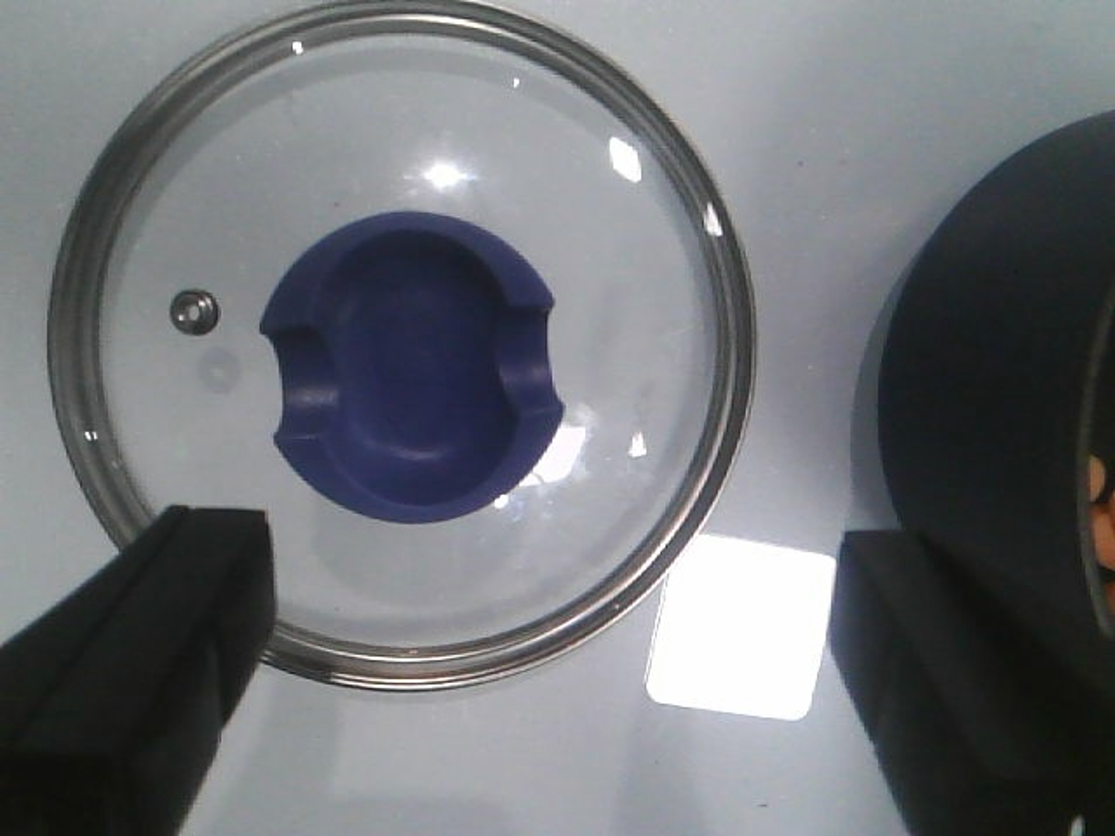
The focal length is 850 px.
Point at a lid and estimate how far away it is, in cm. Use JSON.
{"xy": [474, 244], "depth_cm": 16.8}
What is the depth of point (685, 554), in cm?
23.7
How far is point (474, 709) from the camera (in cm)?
23.4
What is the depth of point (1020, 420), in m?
0.171
